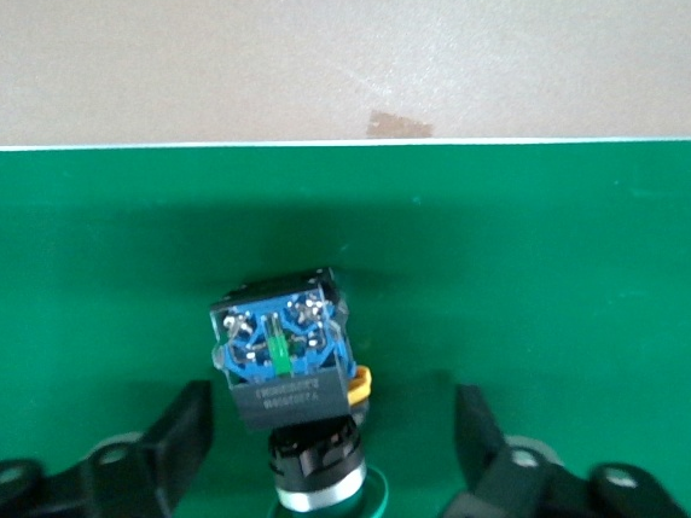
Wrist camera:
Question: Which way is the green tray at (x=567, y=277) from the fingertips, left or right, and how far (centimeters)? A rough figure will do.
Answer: Roughly 8 centimetres right.

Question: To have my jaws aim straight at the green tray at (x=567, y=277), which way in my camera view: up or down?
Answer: The answer is up.

